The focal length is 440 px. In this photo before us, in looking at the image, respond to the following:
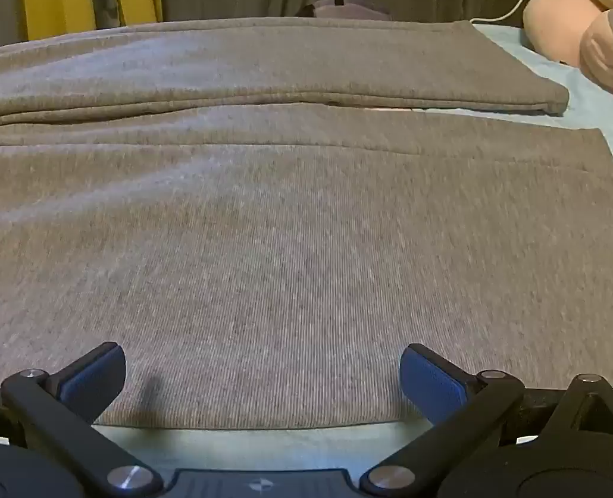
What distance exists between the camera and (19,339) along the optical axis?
0.597 ft

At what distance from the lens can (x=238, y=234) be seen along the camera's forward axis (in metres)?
0.245

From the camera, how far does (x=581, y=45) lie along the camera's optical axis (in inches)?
18.17

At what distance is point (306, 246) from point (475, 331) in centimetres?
10.3

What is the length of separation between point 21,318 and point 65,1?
3.650ft

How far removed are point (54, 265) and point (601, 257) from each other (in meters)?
0.350

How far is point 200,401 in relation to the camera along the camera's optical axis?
0.583 feet

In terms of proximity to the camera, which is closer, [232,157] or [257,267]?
[257,267]

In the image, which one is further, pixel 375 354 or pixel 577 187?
pixel 577 187

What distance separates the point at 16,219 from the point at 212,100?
177 millimetres

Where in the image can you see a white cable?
(513, 13)

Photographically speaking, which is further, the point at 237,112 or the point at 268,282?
the point at 237,112

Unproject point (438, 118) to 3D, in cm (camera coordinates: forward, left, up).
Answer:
(34.5, -11.1, 10.6)

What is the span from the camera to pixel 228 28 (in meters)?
0.472

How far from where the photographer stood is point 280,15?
119.5cm

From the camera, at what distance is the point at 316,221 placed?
10.15 inches

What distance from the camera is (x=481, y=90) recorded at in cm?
37.6

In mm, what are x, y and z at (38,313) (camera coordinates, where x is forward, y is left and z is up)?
(194, 135, -34)
